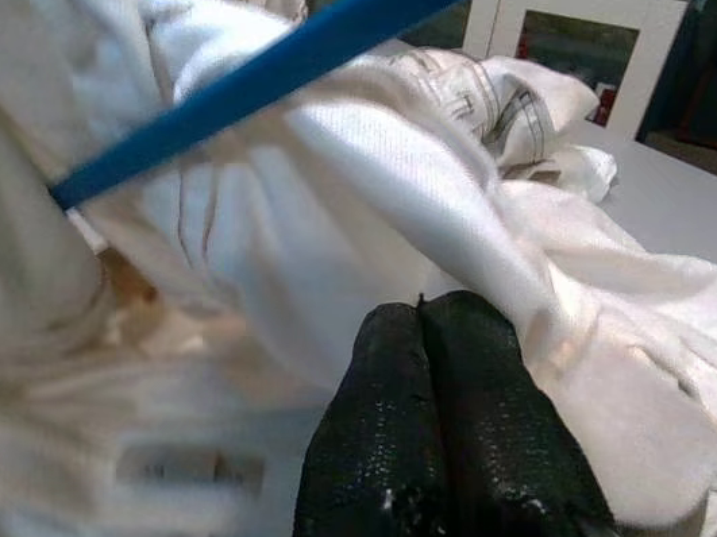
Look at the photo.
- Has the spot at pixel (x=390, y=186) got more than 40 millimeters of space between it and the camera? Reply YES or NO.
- YES.
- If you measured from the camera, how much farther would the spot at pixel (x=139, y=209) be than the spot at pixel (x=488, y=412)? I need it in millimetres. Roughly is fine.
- 75 millimeters.
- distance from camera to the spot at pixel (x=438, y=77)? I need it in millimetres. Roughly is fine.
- 387 millimeters.
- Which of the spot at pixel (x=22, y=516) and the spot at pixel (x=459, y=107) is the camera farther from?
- The spot at pixel (x=459, y=107).
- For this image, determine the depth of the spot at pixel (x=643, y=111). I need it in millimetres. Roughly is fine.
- 1022 millimeters.
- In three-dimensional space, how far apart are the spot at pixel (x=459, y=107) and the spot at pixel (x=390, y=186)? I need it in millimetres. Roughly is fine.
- 322 millimeters.
